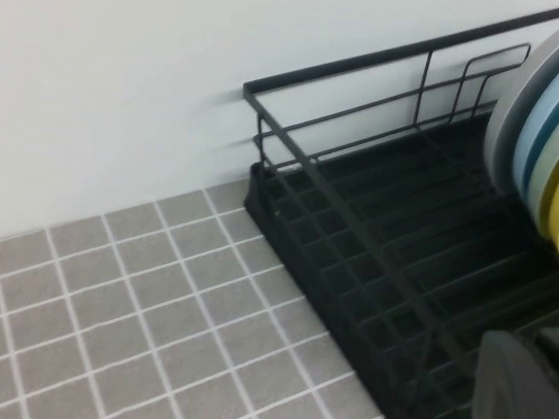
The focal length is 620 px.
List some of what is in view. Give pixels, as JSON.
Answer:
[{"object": "rack", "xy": [370, 263]}]

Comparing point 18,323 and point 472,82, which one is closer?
point 18,323

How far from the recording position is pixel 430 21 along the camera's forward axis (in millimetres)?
585

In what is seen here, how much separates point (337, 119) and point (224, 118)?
0.411 ft

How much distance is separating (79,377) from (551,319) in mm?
384

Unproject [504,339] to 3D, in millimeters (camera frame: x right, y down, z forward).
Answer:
(38, 22, 105)

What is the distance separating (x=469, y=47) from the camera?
635 mm

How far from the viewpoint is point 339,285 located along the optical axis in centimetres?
53.8

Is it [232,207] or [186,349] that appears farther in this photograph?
[232,207]

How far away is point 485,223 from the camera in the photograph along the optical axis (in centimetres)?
59.8

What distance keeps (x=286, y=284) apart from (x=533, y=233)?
9.51 inches

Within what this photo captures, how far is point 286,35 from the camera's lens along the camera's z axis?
53.4 centimetres

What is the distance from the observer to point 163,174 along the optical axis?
1.951ft

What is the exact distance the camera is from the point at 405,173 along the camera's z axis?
645 mm

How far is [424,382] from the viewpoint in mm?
471

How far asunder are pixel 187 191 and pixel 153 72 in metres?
0.148

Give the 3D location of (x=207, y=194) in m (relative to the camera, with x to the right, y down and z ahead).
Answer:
(-0.073, -0.016, 0.630)
